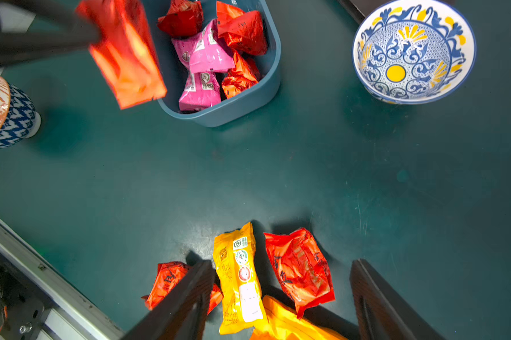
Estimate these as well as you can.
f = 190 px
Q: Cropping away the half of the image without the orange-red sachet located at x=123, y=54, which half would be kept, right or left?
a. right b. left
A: b
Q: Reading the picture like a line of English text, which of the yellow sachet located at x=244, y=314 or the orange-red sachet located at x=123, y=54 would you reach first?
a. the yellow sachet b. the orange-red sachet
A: b
